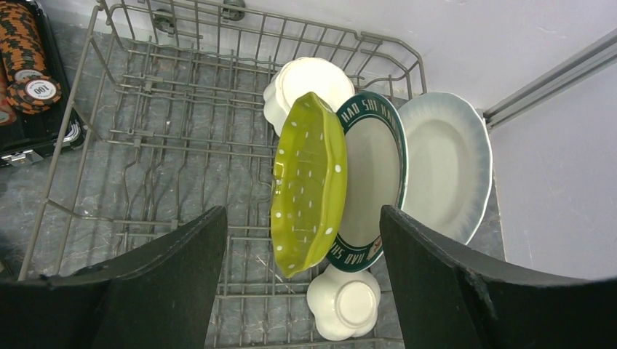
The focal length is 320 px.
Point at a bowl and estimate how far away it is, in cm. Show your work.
Location: (309, 74)
Endpoints: (263, 108), (343, 72)
Apparent span = √((343 − 263)² + (108 − 72)²) = 88 px
Real span ≈ 12.8 cm
Distance = focal length × real span ÷ apparent span = 320 × 12.8 ÷ 88 = 46.5 cm
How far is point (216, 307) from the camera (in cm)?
37.2
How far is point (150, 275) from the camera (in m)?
0.076
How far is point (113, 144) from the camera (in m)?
0.402
